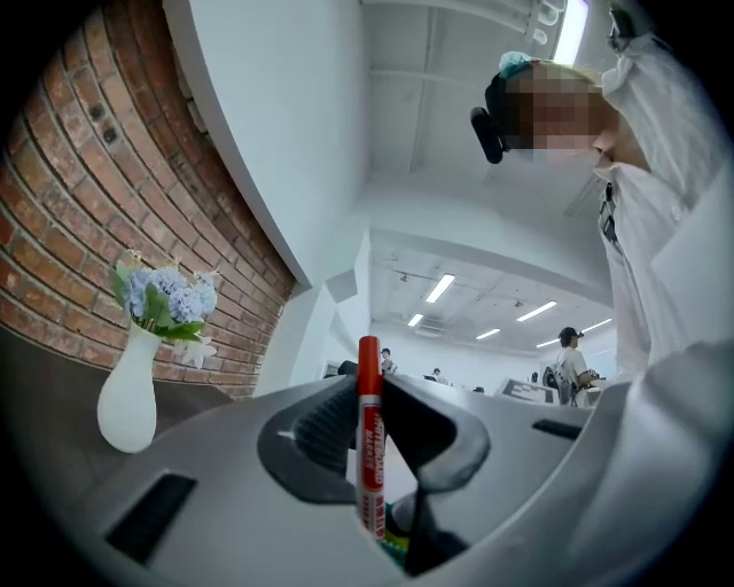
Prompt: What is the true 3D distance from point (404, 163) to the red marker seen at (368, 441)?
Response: 7.7 ft

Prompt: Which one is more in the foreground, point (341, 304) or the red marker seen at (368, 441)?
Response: the red marker seen at (368, 441)

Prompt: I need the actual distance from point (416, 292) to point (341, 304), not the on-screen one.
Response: 9.6 ft

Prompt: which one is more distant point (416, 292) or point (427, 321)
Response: point (427, 321)

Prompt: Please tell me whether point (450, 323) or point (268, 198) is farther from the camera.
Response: point (450, 323)

